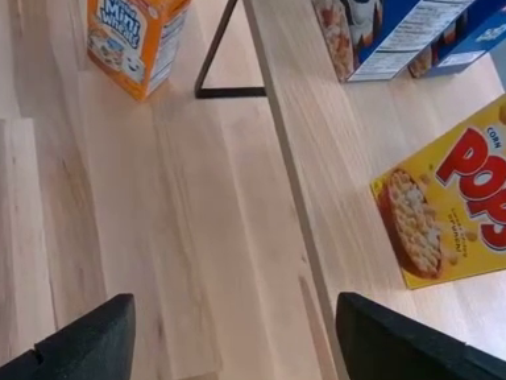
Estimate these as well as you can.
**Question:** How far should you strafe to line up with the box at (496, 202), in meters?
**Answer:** right by 0.125 meters

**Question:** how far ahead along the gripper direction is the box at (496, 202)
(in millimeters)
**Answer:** ~92 millimeters

